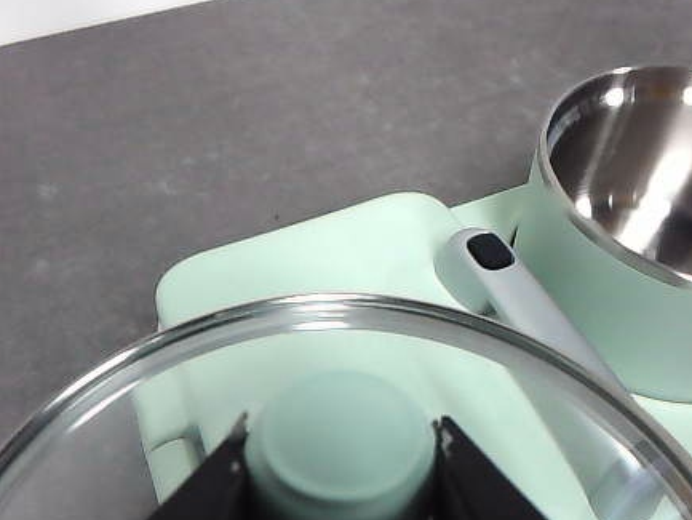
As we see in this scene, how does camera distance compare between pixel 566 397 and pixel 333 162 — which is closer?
pixel 566 397

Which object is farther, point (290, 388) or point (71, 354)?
point (71, 354)

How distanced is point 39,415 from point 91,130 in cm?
45.3

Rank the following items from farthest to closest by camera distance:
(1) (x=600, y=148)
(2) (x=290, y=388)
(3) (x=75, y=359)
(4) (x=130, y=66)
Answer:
(4) (x=130, y=66), (3) (x=75, y=359), (1) (x=600, y=148), (2) (x=290, y=388)

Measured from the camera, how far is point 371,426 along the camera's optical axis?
0.364 feet

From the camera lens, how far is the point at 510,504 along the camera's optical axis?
89 millimetres

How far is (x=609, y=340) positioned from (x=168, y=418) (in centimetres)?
24.0

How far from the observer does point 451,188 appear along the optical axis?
0.536 metres

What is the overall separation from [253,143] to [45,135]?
0.160m

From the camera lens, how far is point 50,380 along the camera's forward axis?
42.2 centimetres

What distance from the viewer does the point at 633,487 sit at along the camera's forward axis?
15.5cm

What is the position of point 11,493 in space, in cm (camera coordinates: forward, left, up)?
(14.8, 6.8, -4.8)

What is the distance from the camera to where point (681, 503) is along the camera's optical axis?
0.148m

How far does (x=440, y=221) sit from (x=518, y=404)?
0.733 ft

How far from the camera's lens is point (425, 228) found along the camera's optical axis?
0.385 metres

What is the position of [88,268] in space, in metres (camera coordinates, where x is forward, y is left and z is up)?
(0.478, 0.169, -0.005)

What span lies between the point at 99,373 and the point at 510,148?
45.9 centimetres

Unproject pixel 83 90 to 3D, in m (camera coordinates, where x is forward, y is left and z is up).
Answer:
(0.600, 0.215, 0.139)

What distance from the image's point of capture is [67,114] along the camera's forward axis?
0.579 meters

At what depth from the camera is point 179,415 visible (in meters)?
0.164

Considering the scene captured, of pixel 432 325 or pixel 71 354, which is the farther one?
pixel 71 354

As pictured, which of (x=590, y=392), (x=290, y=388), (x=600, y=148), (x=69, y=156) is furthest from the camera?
(x=69, y=156)
